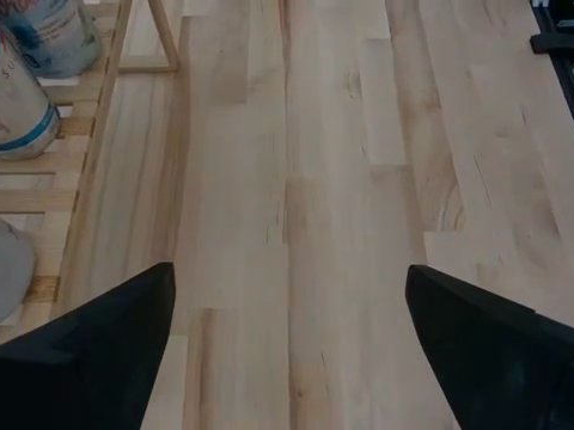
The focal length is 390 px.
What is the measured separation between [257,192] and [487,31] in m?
0.384

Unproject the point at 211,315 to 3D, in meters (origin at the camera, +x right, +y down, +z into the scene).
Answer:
(-0.072, 0.096, 0.362)

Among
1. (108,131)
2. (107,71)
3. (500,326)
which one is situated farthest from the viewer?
(108,131)

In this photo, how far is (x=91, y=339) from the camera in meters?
0.061

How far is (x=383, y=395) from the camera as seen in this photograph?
342mm

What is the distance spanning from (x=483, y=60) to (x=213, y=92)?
13.55 inches

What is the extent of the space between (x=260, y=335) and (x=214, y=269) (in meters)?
0.078

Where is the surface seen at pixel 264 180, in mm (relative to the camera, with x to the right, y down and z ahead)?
(-25, -37, 422)

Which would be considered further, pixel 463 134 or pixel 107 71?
pixel 463 134

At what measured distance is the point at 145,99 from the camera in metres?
0.461

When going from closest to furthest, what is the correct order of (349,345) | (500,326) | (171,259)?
(500,326) → (349,345) → (171,259)

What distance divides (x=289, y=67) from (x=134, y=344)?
464 mm

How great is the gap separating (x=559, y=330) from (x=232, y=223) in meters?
0.346

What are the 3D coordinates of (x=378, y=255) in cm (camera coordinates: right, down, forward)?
(9.1, 4.0, 39.4)

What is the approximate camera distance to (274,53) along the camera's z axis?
0.496 m

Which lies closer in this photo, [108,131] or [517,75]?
[108,131]

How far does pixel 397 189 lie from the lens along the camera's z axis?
0.425 m

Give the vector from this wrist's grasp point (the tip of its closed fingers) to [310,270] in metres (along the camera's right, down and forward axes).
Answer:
(0.018, 0.035, 0.274)

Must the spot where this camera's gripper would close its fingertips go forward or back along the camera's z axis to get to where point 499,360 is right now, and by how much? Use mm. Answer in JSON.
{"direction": "back", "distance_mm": 35}

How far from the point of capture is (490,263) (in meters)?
0.396

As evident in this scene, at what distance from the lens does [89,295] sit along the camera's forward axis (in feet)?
1.197

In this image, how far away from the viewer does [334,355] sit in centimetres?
35.3

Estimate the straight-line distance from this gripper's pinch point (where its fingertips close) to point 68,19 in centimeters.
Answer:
25.2

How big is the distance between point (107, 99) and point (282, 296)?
0.748ft

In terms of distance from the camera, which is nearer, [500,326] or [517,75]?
[500,326]

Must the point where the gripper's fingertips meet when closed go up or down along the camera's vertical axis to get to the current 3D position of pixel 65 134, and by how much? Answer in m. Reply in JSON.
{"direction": "up", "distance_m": 0.072}

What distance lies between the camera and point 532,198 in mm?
427
